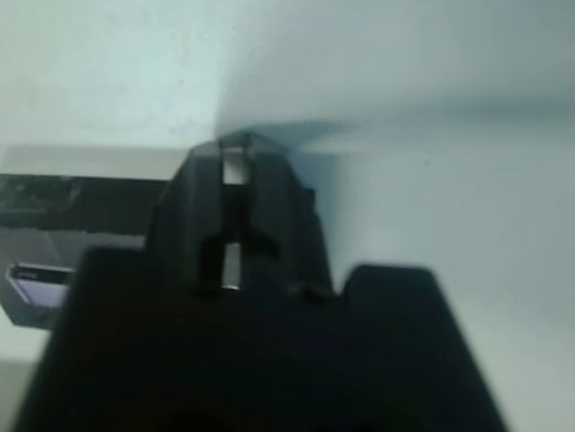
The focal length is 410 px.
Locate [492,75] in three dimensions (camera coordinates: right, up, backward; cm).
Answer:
(4.7, 3.2, -9.8)

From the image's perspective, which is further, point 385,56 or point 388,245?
point 388,245

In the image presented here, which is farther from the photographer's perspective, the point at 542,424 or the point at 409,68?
the point at 542,424

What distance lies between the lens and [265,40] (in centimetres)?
9.8

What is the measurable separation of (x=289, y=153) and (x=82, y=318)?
0.08 meters

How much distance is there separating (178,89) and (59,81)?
0.04 m

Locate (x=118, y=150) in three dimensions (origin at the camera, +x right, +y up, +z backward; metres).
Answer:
(-0.054, 0.021, -0.125)

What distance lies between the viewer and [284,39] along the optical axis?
3.82 inches

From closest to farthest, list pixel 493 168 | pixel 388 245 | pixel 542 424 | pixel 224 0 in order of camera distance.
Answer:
pixel 224 0 < pixel 493 168 < pixel 388 245 < pixel 542 424

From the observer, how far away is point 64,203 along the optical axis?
0.12 m

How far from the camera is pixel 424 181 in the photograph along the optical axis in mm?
119

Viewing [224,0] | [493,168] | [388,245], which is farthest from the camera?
[388,245]

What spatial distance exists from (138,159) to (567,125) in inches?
4.56

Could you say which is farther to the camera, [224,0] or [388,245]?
[388,245]

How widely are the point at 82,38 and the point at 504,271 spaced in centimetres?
14.2

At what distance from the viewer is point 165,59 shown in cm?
10.4

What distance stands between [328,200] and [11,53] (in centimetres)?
10.4

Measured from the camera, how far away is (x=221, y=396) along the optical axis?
0.144ft

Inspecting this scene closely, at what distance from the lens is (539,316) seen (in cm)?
14.6

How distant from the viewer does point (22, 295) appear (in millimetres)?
130

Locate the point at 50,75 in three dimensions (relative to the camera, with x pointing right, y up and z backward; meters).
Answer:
(-0.070, 0.041, -0.111)

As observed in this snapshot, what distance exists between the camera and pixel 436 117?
0.348 ft

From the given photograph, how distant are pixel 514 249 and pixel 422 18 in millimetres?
74
